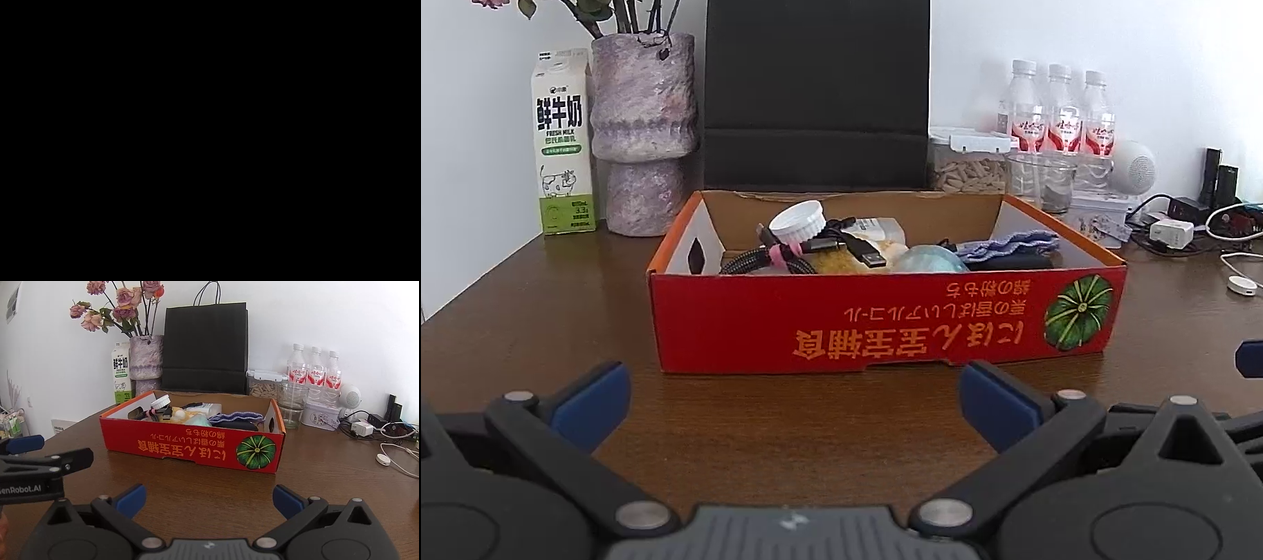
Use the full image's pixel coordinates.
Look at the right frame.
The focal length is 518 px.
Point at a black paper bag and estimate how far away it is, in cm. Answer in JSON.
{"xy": [818, 72], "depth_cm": 54.9}
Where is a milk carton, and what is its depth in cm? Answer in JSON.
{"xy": [561, 142], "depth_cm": 57.6}
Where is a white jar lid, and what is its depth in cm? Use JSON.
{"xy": [797, 223], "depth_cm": 36.5}
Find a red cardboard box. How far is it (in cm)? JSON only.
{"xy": [890, 322], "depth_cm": 30.9}
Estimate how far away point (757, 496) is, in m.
0.219
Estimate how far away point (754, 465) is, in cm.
24.0
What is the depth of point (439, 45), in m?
0.621
